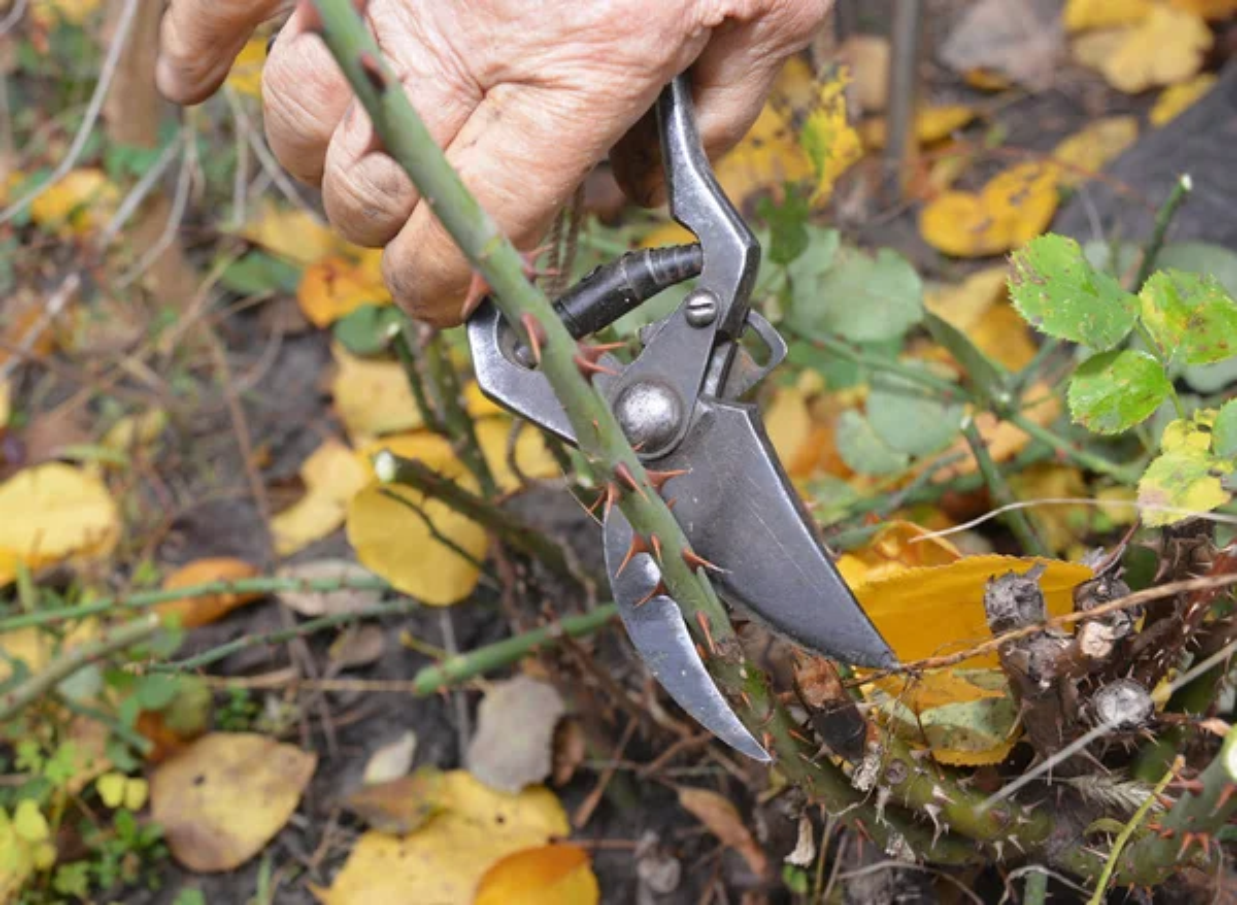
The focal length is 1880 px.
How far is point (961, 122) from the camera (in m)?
0.777
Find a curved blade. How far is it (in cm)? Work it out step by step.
Pixel: (763, 537)
Endpoints: (691, 425), (854, 664)
Apparent span = √((854 - 691)² + (664 - 425)²) = 289 px
True span ≈ 6.2 cm
Distance = focal length × true span / apparent span = 1880 × 6.2 / 289 = 40.3 cm
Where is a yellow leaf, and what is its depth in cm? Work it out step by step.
Pixel: (953, 602)
Endpoints: (873, 621), (1091, 574)
Apparent span = √((1091 - 873)² + (621 - 574)²) = 223 px
True span ≈ 4.9 cm
Distance = focal length × true span / apparent span = 1880 × 4.9 / 223 = 41.3 cm
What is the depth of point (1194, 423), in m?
0.387
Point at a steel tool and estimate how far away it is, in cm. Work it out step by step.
Pixel: (691, 436)
Endpoints: (666, 89), (765, 757)
Apparent span = √((765 - 666)² + (757 - 89)²) = 675 px
True span ≈ 15.0 cm
Distance = focal length × true span / apparent span = 1880 × 15.0 / 675 = 41.8 cm
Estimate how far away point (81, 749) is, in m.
0.570
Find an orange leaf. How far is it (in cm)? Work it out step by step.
Pixel: (209, 600)
Endpoints: (159, 613), (256, 570)
Apparent span = √((256 - 159)² + (613 - 570)²) = 106 px
True span ≈ 3.4 cm
Distance = focal length × true span / apparent span = 1880 × 3.4 / 106 = 60.3 cm
